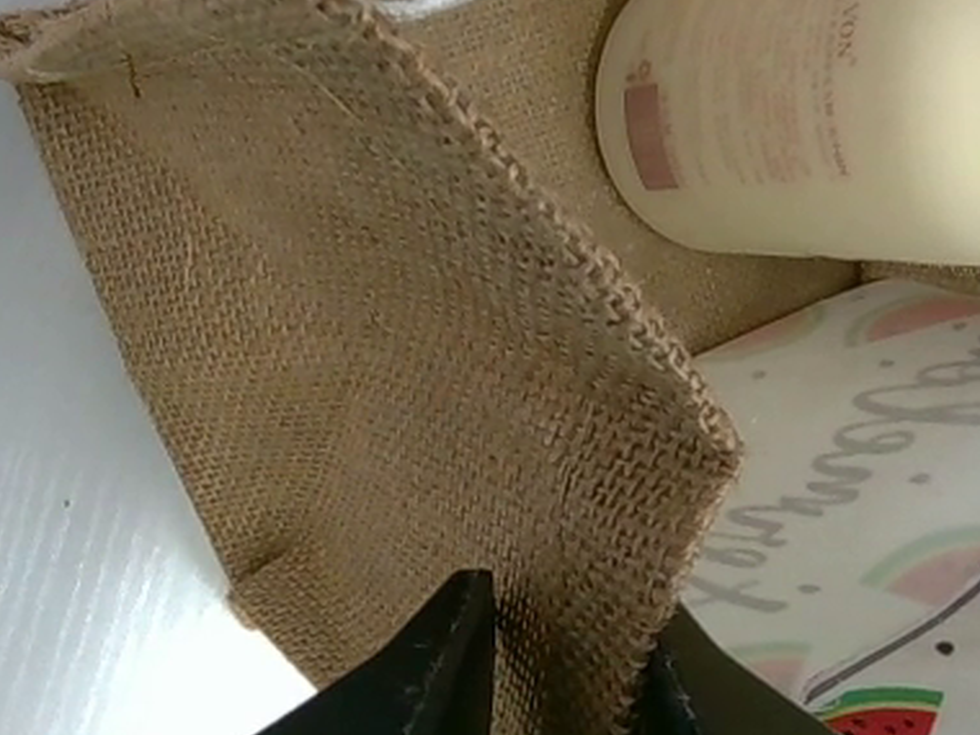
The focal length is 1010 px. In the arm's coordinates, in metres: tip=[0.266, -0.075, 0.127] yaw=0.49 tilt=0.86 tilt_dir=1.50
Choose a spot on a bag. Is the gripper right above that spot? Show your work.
Bag: pixel (406, 333)
Spot straight below the gripper: (320, 481)
Offset right in the picture: about -0.016 m (measured in the arm's xy plane; from this camera angle, the point appears right of the landing spot)
Offset up in the picture: about 0.038 m
Picture right, in the arm's axes = (cos(yaw), sin(yaw)) = (cos(0.49), sin(0.49)) = (0.882, 0.471)
Picture up, in the arm's axes = (-sin(yaw), cos(yaw)) = (-0.471, 0.882)
Move = offset right * picture right + offset up * picture up = -0.016 * (0.882, 0.471) + 0.038 * (-0.471, 0.882) = (-0.032, 0.026) m
Goal = tip + move = (0.266, -0.075) + (-0.032, 0.026) = (0.234, -0.049) m
Length of the move = sqrt((-0.032)^2 + 0.026^2) = 0.041 m
Lined up (within 0.02 m)? 0.041 >= 0.02, so no
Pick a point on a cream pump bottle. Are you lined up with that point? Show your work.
Cream pump bottle: pixel (839, 83)
Spot straight below the gripper: (320, 481)
Offset right in the picture: about 0.076 m
Offset up in the picture: about 0.083 m
Picture right, in the arm's axes = (cos(yaw), sin(yaw)) = (cos(0.49), sin(0.49)) = (0.882, 0.471)
Picture up, in the arm's axes = (-sin(yaw), cos(yaw)) = (-0.471, 0.882)
Move = offset right * picture right + offset up * picture up = 0.076 * (0.882, 0.471) + 0.083 * (-0.471, 0.882) = (0.028, 0.109) m
Goal = tip + move = (0.266, -0.075) + (0.028, 0.109) = (0.294, 0.034) m
Length of the move = sqrt(0.028^2 + 0.109^2) = 0.113 m
Lined up (within 0.02 m)? 0.113 >= 0.02, so no
